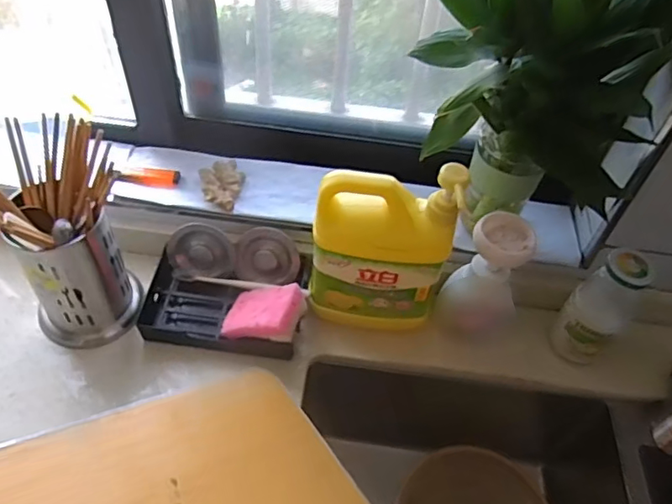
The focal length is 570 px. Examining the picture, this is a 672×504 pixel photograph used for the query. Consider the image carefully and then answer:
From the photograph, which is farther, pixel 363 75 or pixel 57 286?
pixel 363 75

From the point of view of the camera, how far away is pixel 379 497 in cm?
77.2

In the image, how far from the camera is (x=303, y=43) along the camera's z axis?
2.685 feet

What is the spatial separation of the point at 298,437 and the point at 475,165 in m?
0.353

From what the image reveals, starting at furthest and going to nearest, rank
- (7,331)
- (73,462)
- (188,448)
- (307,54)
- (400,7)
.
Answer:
(307,54) → (400,7) → (7,331) → (188,448) → (73,462)

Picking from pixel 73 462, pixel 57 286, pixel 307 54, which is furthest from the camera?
pixel 307 54

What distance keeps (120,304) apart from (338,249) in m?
0.279

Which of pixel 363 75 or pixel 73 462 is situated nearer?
pixel 73 462

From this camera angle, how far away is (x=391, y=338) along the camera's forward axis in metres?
0.714

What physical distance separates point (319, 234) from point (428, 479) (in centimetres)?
40.7

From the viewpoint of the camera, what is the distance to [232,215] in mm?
702

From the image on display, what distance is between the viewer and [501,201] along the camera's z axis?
649 millimetres

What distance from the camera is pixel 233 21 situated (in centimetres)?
80.1

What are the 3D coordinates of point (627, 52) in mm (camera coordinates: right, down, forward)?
(257, -176, 499)

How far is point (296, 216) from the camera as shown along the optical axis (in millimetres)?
713

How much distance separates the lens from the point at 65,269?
1.902 ft

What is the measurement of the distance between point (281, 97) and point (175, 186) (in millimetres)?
251

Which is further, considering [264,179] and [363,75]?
[363,75]

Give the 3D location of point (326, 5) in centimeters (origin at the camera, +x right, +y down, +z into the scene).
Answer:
(-1.3, -32.7, 75.1)

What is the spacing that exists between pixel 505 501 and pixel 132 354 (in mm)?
518

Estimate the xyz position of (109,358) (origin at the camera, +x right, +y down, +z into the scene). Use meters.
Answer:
(-0.264, 0.124, 0.661)

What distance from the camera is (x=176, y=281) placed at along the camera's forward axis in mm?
717

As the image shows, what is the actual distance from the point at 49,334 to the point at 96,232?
0.173 metres
